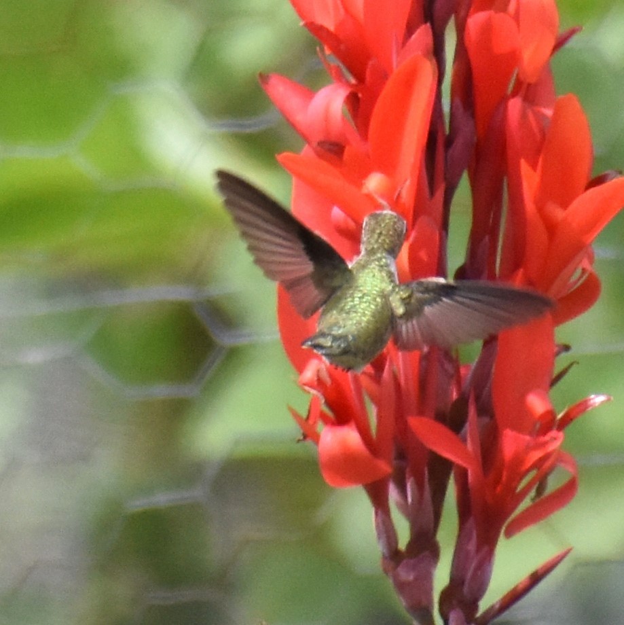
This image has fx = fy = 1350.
[INFO] depth to the point at (x=457, y=450): 39.2 cm
[INFO] 3D distance between the flower petal seen at (x=402, y=123) and the point at (x=495, y=260): 6.5 cm
[INFO] depth at the point at (x=493, y=310): 37.7 cm
[INFO] the flower petal seen at (x=402, y=123) depth: 38.1 cm
